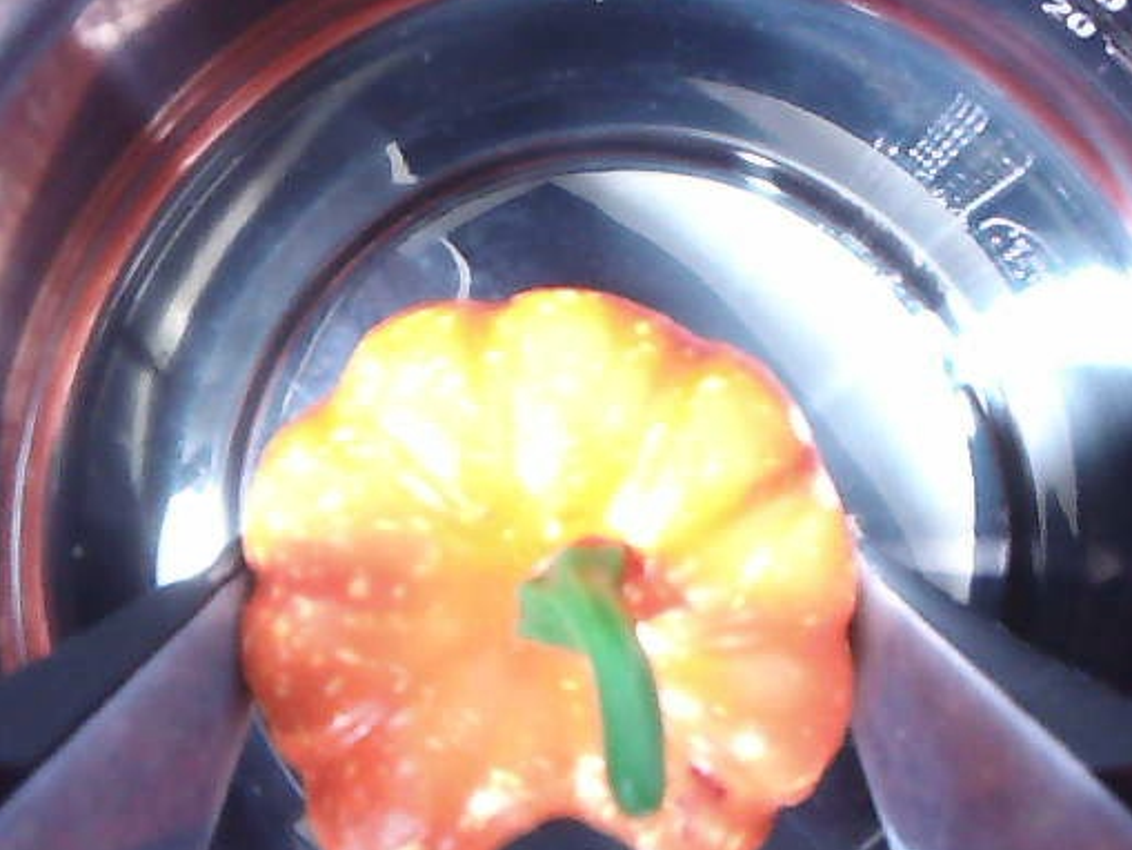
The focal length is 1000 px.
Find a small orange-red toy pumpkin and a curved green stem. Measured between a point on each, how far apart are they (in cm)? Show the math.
Small orange-red toy pumpkin: at (545, 570), depth ≈ 10.3 cm
Curved green stem: at (606, 673), depth ≈ 9.1 cm
Offset across the image ≈ 0.9 cm
Depth offset = 10.3 − 9.1 = 1.2 cm
Distance = √(offset across the image² + depth offset²) = √(0.9² + 1.2²) = 1.5 cm
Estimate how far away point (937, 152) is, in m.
0.164
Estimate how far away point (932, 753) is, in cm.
10.5
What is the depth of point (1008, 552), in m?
0.174
